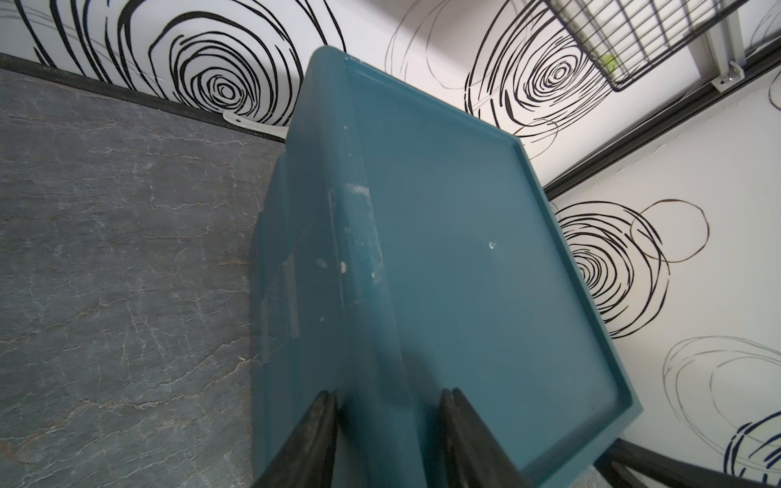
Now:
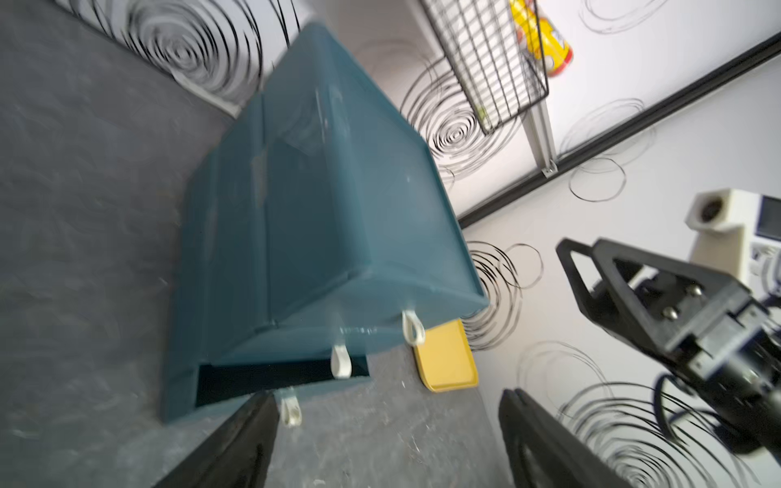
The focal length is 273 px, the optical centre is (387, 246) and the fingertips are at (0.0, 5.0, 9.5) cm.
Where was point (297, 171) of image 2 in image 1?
[319, 324]
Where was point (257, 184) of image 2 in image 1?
[289, 299]
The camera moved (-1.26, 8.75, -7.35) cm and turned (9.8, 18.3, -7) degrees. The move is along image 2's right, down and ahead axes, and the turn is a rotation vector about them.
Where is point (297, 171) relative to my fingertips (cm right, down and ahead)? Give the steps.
Match in image 1: (319, 324)
Lens distortion: small
Without the rotation = (319, 324) rotated by (-9.8, -18.3, 7) degrees = (190, 378)
Parallax in y = 378 - 171 = 207 px
Pixels from centre = 378 - 246 = 132 px
Depth = (focal length · move down - pixels from centre · move ahead) / parallax = (273 · 8.75 - 132 · (-7.35)) / 207 = (2388.75 - (-970.2)) / 207 = 3358.95 / 207 = 16.2 cm
Right of the camera ≈ -5.3 cm
Down from the camera ≈ -4.2 cm
From the fingertips = (right, down, depth) - fingertips = (-5.3, -4.2, 16.2) - (0.0, 5.0, 9.5) = (-5.3, -9.2, 6.7) cm
Between the fingers? no
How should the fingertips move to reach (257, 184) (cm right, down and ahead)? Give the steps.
Match in image 1: (289, 299)
Lens distortion: small
Without the rotation = (289, 299) rotated by (-9.8, -18.3, 7) degrees = (153, 344)
Parallax in y = 344 - 184 = 160 px
Pixels from centre = 344 - 246 = 98 px
Depth = (focal length · move down - pixels from centre · move ahead) / parallax = (273 · 8.75 - 98 · (-7.35)) / 160 = (2388.75 - (-720.3)) / 160 = 3109.05 / 160 = 19.4 cm
Right of the camera ≈ -9.2 cm
Down from the camera ≈ -4.2 cm
From the fingertips = (right, down, depth) - fingertips = (-9.2, -4.2, 19.4) - (0.0, 5.0, 9.5) = (-9.2, -9.2, 9.9) cm
Between the fingers? no
